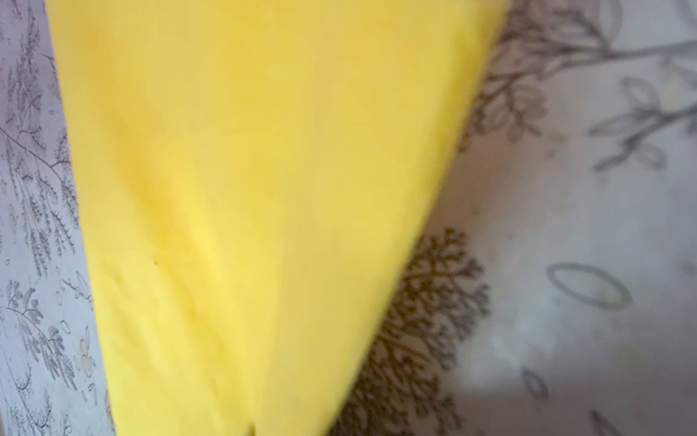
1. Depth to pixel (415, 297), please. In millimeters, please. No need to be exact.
76 mm or so.
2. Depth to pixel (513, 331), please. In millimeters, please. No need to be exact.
68 mm or so.
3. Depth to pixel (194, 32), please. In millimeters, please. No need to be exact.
75 mm or so.
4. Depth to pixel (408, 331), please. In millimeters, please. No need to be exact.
78 mm or so.
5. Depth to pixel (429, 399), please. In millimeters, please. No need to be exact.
77 mm or so.
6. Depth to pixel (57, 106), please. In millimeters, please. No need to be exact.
165 mm or so.
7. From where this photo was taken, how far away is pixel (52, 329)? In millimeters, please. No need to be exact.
Depth: 202 mm.
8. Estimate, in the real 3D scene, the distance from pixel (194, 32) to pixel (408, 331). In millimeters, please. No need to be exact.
~55 mm
